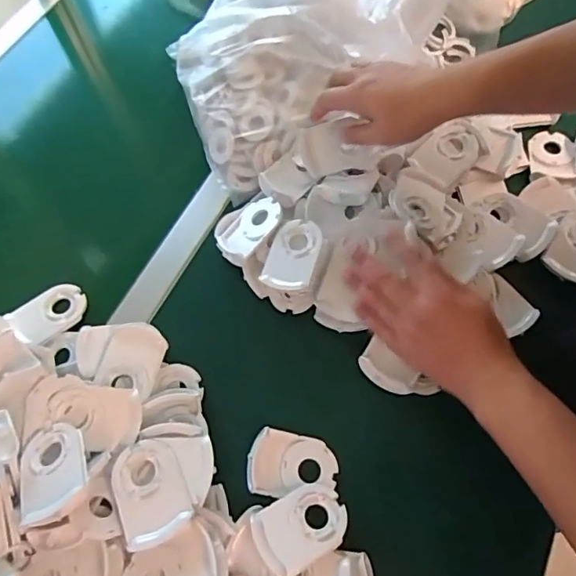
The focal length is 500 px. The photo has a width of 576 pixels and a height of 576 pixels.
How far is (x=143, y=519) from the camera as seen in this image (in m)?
0.433

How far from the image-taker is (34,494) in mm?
424

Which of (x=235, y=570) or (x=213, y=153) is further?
(x=213, y=153)

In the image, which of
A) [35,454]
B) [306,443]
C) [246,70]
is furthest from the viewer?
[246,70]

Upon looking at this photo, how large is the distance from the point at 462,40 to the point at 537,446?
555 millimetres

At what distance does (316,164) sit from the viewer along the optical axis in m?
0.573

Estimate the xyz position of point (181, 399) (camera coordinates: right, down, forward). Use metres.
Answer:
(-0.106, 0.110, 0.509)

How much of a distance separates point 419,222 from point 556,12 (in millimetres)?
1054

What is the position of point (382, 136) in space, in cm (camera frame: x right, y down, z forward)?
(9.2, -14.8, 48.1)

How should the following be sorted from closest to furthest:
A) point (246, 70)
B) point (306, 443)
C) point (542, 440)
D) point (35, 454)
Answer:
point (542, 440), point (35, 454), point (306, 443), point (246, 70)

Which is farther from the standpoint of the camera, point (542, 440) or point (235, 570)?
point (235, 570)

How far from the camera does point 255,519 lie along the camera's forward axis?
1.503 feet

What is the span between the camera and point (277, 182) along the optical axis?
0.593 meters

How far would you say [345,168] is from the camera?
576 mm

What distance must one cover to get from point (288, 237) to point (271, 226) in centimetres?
2.3

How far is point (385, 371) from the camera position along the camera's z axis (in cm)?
50.8

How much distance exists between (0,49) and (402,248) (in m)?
0.748

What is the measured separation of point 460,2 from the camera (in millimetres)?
684

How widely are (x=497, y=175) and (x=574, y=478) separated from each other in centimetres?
35.3

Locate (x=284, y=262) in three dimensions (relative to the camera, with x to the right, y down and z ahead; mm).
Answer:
(-4, -28, 536)

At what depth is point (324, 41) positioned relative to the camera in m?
0.592

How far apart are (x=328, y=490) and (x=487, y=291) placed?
0.261 meters

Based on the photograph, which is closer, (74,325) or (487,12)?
(74,325)
